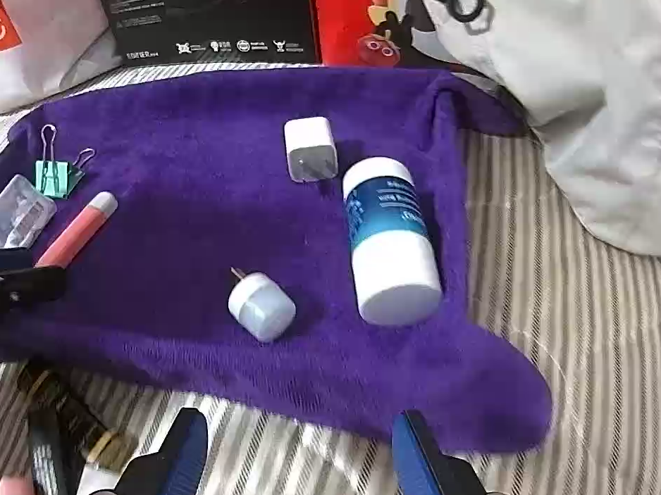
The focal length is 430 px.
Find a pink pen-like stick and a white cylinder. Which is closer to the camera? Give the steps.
Pink pen-like stick: at (66, 246), depth ~ 23.4 cm
White cylinder: at (391, 250), depth ~ 17.0 cm
Compare the depths: 17.0 < 23.4
Closer to the camera: white cylinder
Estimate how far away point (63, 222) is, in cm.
26.1
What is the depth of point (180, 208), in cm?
24.9
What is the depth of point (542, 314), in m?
0.19
